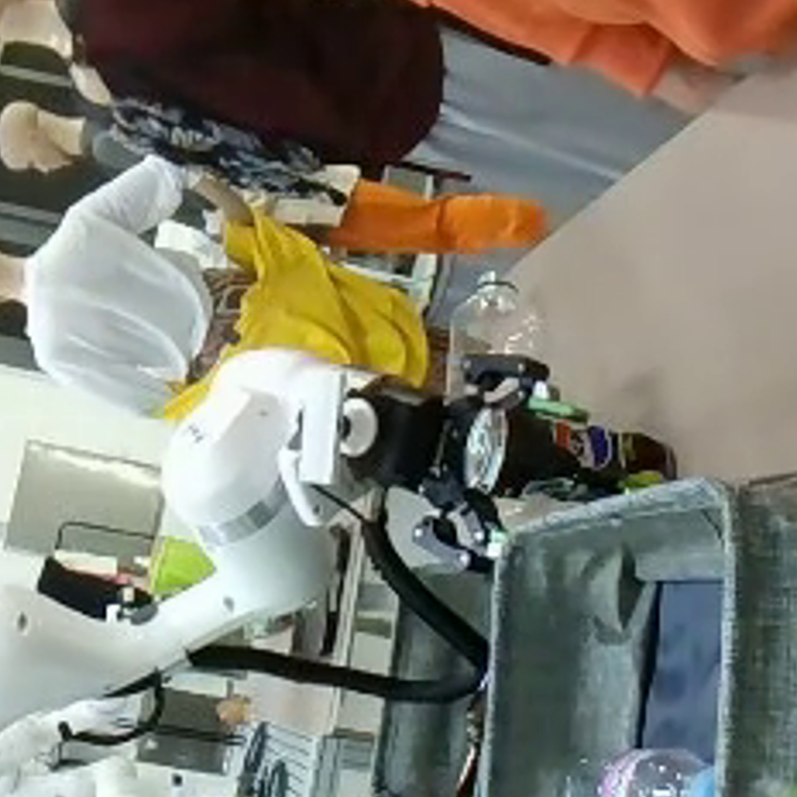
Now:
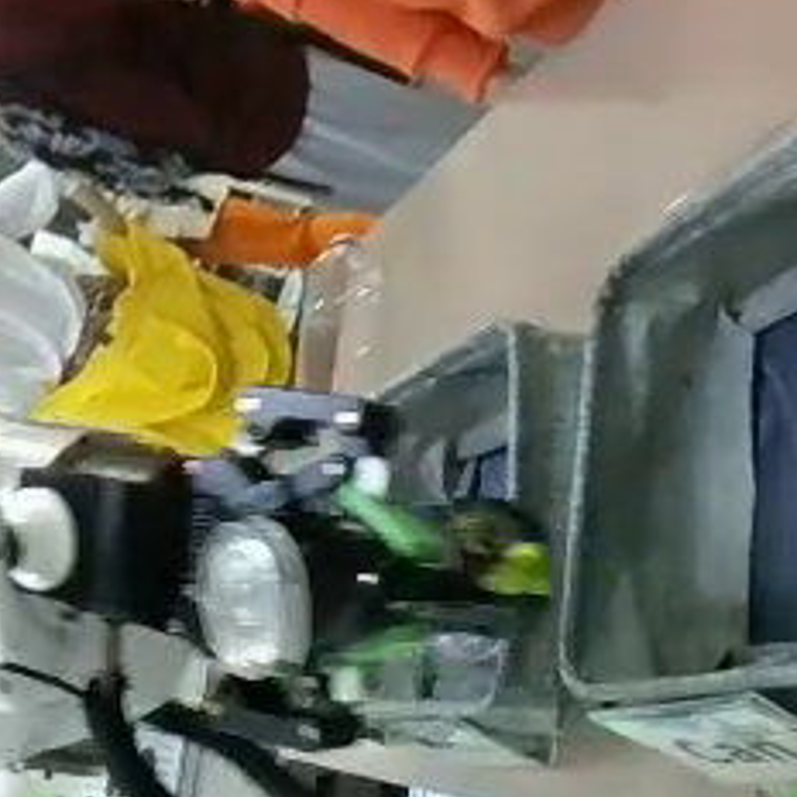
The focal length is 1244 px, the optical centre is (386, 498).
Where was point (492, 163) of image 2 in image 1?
[671, 210]
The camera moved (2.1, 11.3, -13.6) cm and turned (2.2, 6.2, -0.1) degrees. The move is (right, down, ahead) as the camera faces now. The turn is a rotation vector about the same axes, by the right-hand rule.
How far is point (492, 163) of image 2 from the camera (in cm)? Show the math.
In image 1: (671, 210)
Lens distortion: too large to triangulate
Estimated depth ≈ 105.0 cm
